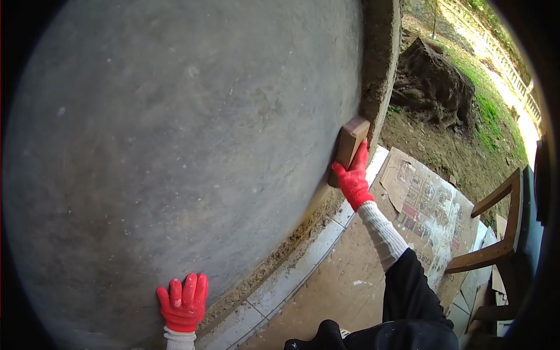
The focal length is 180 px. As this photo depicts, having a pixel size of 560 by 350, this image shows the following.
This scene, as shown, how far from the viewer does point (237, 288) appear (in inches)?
17.88

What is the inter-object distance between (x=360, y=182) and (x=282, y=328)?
1.614 feet

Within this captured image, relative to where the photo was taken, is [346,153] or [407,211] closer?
[346,153]

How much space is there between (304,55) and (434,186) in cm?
73.0

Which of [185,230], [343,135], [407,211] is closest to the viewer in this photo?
[185,230]

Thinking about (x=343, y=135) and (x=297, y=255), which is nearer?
(x=343, y=135)

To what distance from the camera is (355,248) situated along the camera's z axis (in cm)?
50.4

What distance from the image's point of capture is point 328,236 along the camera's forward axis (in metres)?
0.552

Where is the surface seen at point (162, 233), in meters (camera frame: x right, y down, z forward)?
(-0.124, 0.059, 0.163)

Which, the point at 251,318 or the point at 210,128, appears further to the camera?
the point at 251,318

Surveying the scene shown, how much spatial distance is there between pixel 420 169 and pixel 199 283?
2.706 ft

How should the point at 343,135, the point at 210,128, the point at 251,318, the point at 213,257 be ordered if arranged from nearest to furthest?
the point at 210,128, the point at 213,257, the point at 343,135, the point at 251,318

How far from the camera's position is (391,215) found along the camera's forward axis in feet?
1.722

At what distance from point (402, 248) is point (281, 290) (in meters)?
0.384

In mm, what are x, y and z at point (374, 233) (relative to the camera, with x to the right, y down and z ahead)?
(213, 114, 331)

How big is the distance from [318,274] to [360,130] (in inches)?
16.84

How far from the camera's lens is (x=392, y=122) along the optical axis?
0.785 metres

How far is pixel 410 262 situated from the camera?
23.8 cm

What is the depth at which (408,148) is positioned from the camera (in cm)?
70.1

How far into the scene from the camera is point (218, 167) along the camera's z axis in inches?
7.03

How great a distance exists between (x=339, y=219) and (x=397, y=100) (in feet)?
2.620

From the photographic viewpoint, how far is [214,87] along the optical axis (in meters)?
0.125

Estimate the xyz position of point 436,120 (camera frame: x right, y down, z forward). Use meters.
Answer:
(0.979, -0.362, 0.709)
